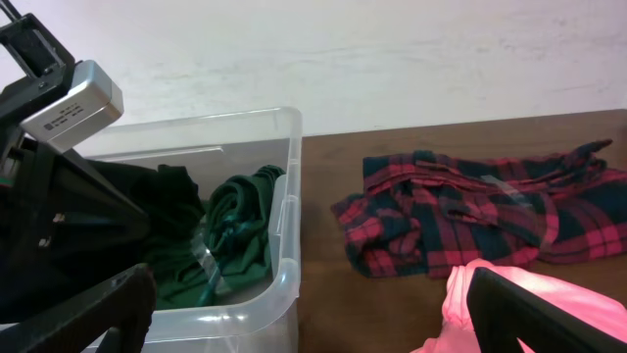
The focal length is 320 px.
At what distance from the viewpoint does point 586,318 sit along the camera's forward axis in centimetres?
22.6

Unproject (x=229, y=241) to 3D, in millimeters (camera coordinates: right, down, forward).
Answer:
(-68, 56, 269)

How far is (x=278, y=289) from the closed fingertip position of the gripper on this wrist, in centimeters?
6.6

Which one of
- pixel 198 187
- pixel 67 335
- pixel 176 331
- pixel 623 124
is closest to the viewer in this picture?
pixel 67 335

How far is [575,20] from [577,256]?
0.452 m

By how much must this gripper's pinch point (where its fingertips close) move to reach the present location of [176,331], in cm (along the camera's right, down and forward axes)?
(-6.5, 4.1, 5.8)

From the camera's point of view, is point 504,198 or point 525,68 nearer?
point 504,198

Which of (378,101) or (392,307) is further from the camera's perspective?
(378,101)

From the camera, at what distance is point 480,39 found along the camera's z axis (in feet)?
1.781

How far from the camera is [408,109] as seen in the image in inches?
23.73

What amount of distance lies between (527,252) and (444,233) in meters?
0.075

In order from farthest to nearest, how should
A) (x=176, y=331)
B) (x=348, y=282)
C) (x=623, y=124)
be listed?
(x=623, y=124)
(x=348, y=282)
(x=176, y=331)

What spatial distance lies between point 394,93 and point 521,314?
55.9 cm

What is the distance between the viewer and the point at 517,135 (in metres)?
0.536

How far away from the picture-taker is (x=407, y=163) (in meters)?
0.384

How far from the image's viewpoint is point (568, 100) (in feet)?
1.926

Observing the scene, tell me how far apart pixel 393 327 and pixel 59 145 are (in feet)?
0.864

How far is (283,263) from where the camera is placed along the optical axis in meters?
0.161

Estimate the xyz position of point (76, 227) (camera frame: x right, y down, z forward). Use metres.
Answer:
(-0.158, 0.036, 0.213)

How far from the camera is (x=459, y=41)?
545mm

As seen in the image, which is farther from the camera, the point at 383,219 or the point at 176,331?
the point at 383,219

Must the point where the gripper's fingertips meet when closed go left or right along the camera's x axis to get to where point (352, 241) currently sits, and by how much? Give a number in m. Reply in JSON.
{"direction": "right", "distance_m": 0.038}

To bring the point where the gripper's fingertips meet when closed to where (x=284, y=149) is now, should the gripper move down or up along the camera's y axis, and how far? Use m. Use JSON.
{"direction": "up", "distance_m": 0.065}

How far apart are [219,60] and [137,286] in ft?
1.804

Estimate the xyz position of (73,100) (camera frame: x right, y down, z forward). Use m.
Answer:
(-0.114, -0.036, 0.152)

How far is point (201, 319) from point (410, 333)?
0.179m

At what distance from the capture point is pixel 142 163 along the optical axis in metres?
0.386
